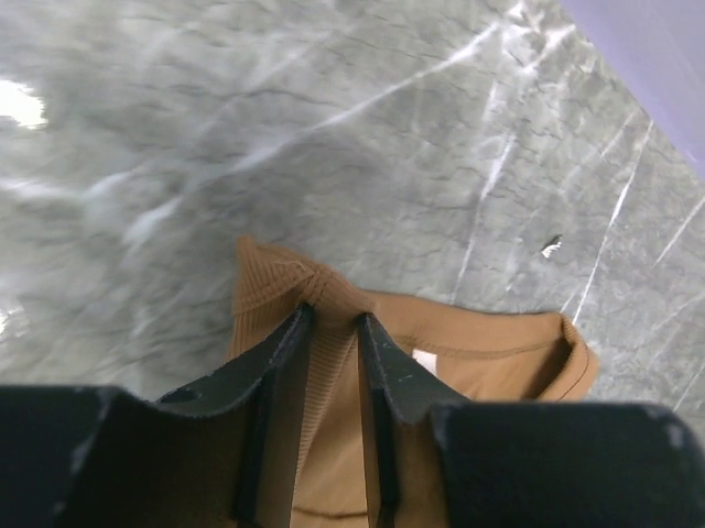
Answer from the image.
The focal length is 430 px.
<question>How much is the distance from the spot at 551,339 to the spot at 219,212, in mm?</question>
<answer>190 mm.</answer>
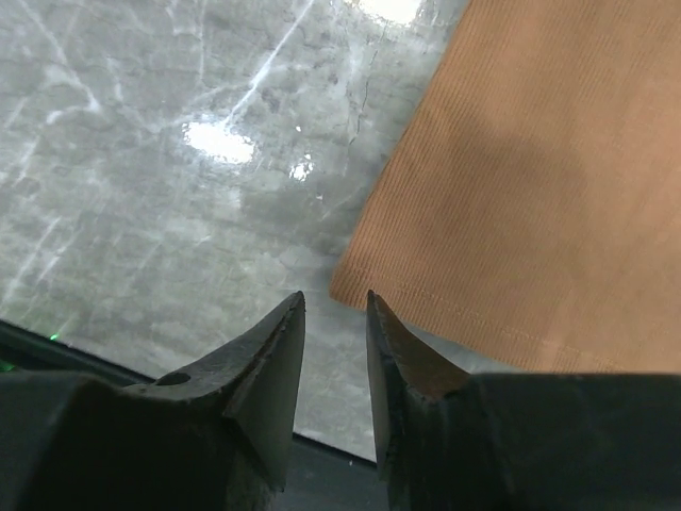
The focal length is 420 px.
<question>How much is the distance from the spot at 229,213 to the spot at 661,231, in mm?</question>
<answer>167 mm.</answer>
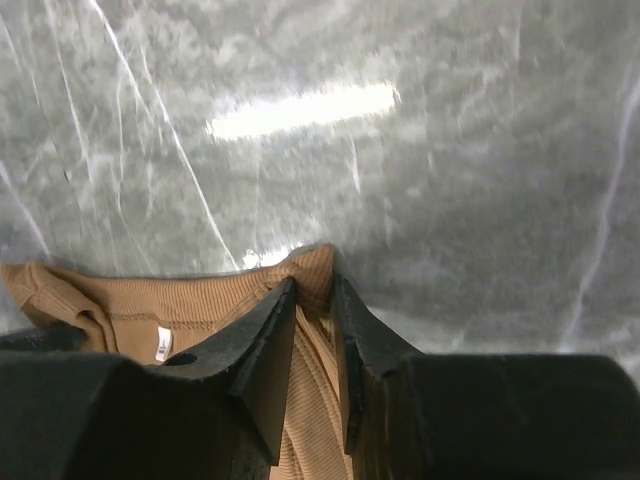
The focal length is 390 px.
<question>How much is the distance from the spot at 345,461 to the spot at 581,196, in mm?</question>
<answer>140 mm.</answer>
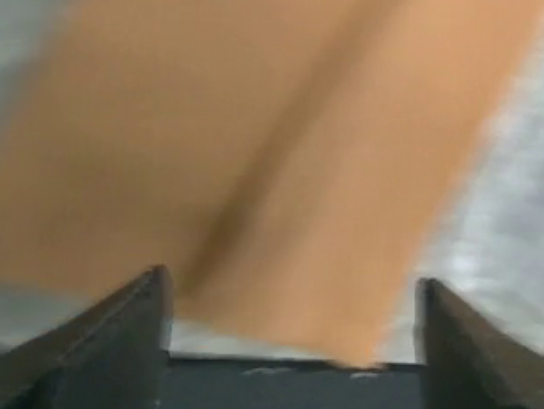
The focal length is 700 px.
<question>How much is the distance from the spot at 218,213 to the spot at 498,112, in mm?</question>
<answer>139 mm.</answer>
